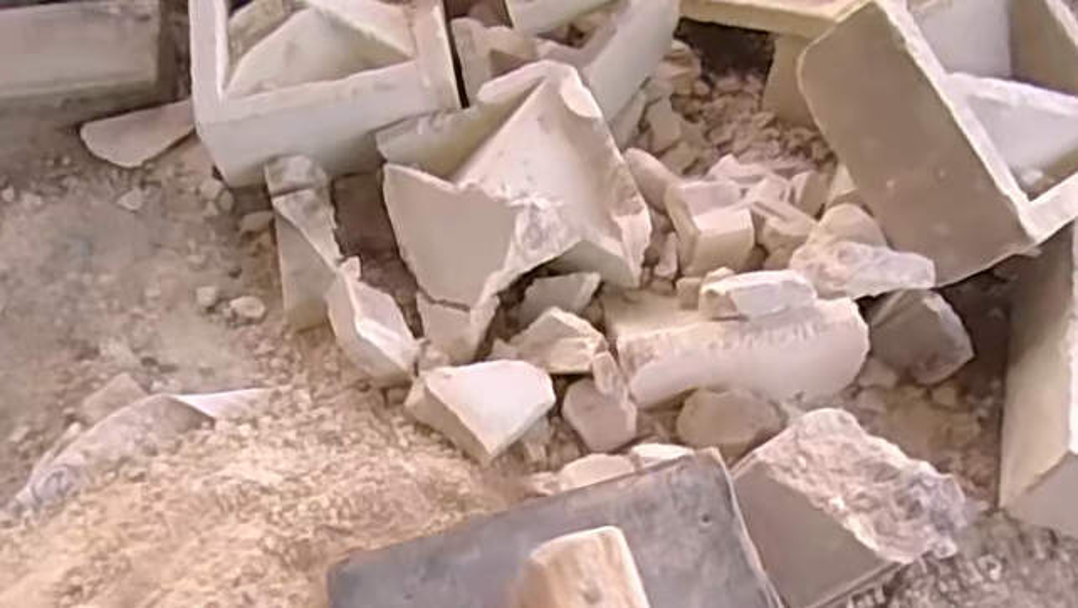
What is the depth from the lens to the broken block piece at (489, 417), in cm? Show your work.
Opposite edges: (405, 402), (555, 401)
Actual size across the view ≈ 10.2 cm
Apparent size = √((555 - 405)² + (402 - 401)²) = 150 px
Focal length ≈ 1030 px
Depth = focal length · actual size / apparent size = 1030 · 10.2 / 150 = 70.0 cm
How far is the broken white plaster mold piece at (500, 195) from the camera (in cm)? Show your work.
Opposite edges: (401, 257), (622, 157)
Actual size across the view ≈ 18.1 cm
Apparent size = √((622 - 401)² + (257 - 157)²) = 243 px
Depth = focal length · actual size / apparent size = 1030 · 18.1 / 243 = 76.7 cm
